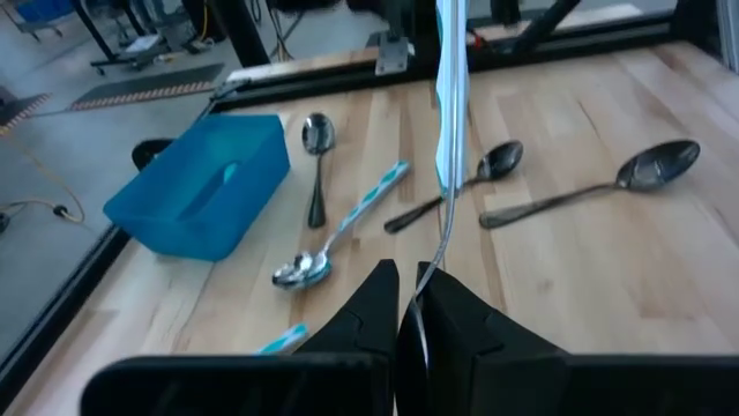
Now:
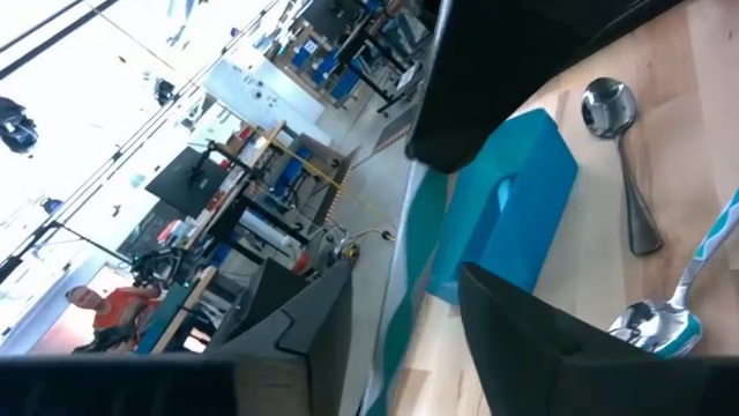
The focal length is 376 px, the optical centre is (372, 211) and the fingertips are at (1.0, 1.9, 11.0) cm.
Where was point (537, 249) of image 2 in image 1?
[247, 215]
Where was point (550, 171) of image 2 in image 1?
[269, 165]
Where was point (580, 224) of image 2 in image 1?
[281, 204]
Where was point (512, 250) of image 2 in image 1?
[227, 213]
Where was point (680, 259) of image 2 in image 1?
[331, 230]
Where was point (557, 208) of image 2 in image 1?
[268, 191]
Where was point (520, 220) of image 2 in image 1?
[238, 193]
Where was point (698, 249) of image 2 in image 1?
[340, 225]
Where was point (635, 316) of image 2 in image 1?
[298, 258]
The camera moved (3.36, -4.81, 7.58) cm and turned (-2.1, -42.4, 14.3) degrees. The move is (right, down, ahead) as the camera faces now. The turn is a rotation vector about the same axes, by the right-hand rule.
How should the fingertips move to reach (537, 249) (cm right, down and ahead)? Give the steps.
Match in image 1: (247, 215)
Lens distortion: small
Without the rotation = (247, 215) rotated by (2.1, 42.4, -14.3) degrees = (540, 195)
Disparity in y = 195 - 249 = -54 px
Pixels from centre = 195 - 211 = -16 px
Depth = (focal length · move down - pixels from centre · move ahead) / disparity = (376 · (-4.81) - (-16) · 7.58) / (-54) = (-1808.56 - (-121.28)) / (-54) = -1687.28 / (-54) = 31.2 cm
Right of the camera = (x - centre x) · depth / focal length = (537 - 372) · 31.2 / 376 = 13.7 cm
Down from the camera = (y - centre y) · depth / focal length = (249 - 211) · 31.2 / 376 = 3.2 cm
Offset = (right, down, depth) - fingertips = (13.7, 3.2, 31.2) - (1.0, 1.9, 11.0) = (12.7, 1.3, 20.2) cm
Between the fingers? no
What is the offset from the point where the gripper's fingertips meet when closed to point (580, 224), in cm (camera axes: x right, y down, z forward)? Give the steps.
Match in image 1: (281, 204)
Lens distortion: small
Without the rotation = (281, 204) rotated by (2.1, 42.4, -14.3) degrees = (575, 175)
Disparity in y = 175 - 224 = -49 px
Pixels from centre = 175 - 211 = -36 px
Depth = (focal length · move down - pixels from centre · move ahead) / disparity = (376 · (-4.81) - (-36) · 7.58) / (-49) = (-1808.56 - (-272.88)) / (-49) = -1535.68 / (-49) = 31.3 cm
Right of the camera = (x - centre x) · depth / focal length = (580 - 372) · 31.3 / 376 = 17.3 cm
Down from the camera = (y - centre y) · depth / focal length = (224 - 211) · 31.3 / 376 = 1.1 cm
Offset = (right, down, depth) - fingertips = (17.3, 1.1, 31.3) - (1.0, 1.9, 11.0) = (16.3, -0.8, 20.3) cm
Between the fingers? no
